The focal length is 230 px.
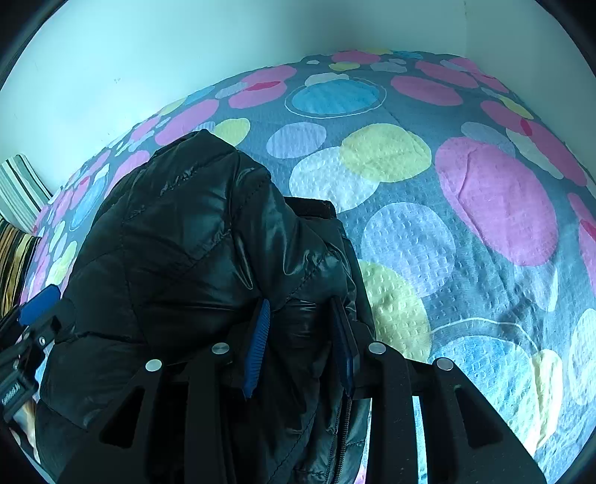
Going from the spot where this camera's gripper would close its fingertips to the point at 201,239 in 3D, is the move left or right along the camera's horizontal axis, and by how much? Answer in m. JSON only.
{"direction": "left", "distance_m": 0.048}

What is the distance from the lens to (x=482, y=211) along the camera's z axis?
0.497 feet

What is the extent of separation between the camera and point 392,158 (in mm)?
202

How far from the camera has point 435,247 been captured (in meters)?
0.148

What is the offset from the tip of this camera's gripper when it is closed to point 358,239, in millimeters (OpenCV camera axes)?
(41, -44, 36)

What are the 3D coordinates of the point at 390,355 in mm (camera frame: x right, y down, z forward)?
(31, 37, 70)

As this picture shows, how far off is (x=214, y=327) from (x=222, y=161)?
0.088 m

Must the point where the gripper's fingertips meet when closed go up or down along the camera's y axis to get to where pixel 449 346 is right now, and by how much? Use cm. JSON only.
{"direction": "down", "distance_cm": 2.4}

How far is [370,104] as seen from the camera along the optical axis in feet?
0.869

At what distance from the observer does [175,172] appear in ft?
0.355

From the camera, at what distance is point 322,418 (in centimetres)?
9.0

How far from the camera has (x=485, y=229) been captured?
143 millimetres

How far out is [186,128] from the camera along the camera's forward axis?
1.155 feet

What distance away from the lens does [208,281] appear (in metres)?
0.097

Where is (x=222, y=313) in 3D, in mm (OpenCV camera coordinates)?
(-36, 29, 97)

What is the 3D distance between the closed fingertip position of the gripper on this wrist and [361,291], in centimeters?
3.7

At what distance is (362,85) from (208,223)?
0.366 meters

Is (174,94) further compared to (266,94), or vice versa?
(174,94)

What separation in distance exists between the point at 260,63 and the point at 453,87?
1.592 ft

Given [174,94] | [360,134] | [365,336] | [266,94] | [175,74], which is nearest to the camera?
[365,336]

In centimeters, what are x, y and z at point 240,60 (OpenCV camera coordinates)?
(-16.8, -51.5, 44.7)

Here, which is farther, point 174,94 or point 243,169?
point 174,94

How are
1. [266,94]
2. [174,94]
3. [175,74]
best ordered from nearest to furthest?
1. [266,94]
2. [175,74]
3. [174,94]

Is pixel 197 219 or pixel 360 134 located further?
pixel 360 134

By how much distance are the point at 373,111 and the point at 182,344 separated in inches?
12.51

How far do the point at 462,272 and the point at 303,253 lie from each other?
0.384 ft

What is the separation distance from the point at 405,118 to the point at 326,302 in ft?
0.852
